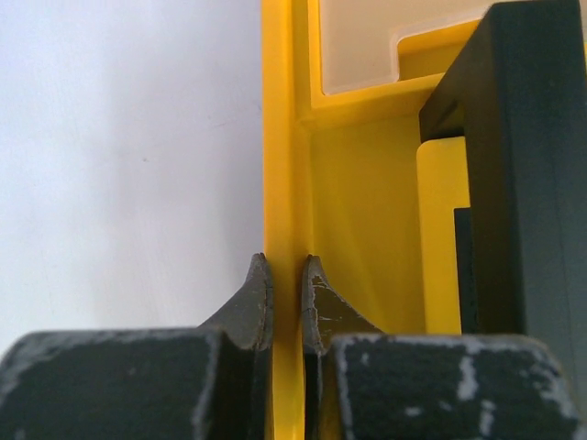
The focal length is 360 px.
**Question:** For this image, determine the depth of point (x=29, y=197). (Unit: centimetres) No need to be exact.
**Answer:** The camera is 34 cm from point (x=29, y=197).

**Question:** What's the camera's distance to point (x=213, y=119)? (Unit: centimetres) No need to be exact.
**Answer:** 32 cm, roughly.

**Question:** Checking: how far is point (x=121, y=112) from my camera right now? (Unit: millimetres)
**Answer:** Close to 333 mm.

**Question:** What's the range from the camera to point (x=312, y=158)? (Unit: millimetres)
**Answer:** Looks like 179 mm.

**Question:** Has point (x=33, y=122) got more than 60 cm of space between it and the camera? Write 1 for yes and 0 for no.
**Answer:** 0

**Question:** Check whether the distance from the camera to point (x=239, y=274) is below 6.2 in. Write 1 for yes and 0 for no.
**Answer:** 0

